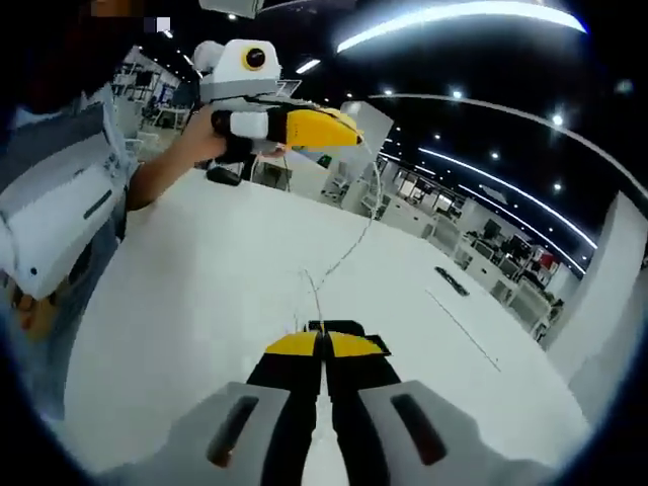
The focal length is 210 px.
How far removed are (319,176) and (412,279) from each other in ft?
6.17

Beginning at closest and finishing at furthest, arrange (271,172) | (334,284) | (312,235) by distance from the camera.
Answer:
(334,284), (312,235), (271,172)

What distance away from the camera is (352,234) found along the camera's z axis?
1.935ft

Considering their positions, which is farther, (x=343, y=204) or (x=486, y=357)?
(x=343, y=204)

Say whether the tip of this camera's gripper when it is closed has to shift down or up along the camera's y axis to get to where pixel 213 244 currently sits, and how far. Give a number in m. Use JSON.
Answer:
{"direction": "up", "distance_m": 0.049}

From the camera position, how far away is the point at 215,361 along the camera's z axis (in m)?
0.14

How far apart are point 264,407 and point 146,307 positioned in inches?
6.68

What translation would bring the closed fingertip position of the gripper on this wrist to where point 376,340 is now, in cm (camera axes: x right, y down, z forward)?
(5.4, 6.8, 11.0)

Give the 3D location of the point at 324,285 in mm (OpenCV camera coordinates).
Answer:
(2, 66, 311)

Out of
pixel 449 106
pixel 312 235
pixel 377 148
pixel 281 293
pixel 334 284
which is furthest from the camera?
pixel 377 148

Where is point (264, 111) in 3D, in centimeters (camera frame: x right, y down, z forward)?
(-4.4, -9.6, 13.5)

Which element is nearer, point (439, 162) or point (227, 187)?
point (227, 187)

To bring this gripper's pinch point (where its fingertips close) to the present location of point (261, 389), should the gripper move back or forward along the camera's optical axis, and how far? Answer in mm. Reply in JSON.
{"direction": "back", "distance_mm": 71}

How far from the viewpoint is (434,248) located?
1.01 m

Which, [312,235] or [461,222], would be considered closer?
[312,235]

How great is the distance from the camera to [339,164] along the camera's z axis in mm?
4538

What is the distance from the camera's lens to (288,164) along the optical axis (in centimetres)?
204.9

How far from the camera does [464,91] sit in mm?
2049

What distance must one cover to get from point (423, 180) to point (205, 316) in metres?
5.86

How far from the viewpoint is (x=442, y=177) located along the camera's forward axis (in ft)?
17.23

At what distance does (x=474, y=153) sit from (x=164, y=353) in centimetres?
548.5

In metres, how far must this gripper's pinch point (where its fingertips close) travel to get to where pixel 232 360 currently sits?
0.10

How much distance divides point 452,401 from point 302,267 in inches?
11.57

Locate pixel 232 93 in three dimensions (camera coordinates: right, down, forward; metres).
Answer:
(-0.079, -0.128, 0.142)

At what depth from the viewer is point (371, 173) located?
4016 mm

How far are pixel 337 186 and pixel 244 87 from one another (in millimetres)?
4527

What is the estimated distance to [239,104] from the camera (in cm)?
14.2
